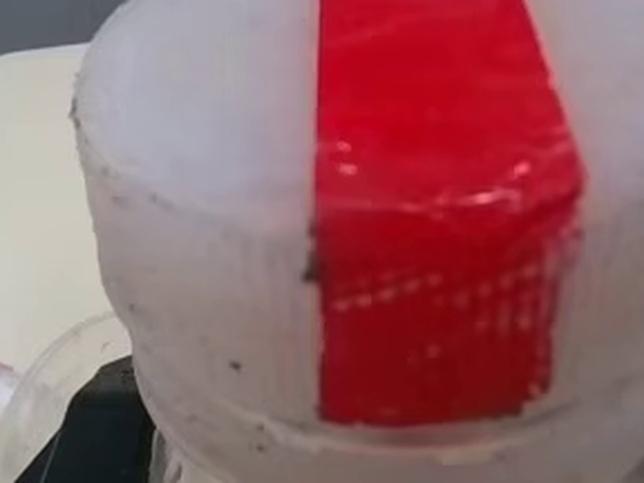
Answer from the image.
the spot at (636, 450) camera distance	6.3 cm
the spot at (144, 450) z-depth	7.0 cm
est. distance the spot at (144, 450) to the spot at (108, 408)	0.6 cm
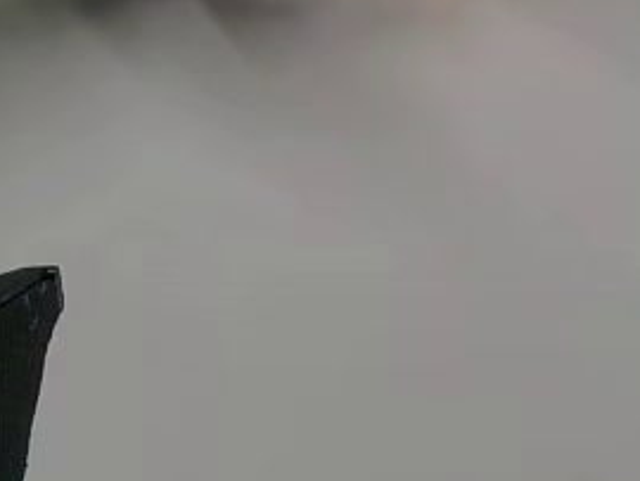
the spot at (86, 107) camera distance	27.9 cm
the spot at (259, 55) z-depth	29.7 cm
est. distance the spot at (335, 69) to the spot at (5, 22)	11.3 cm
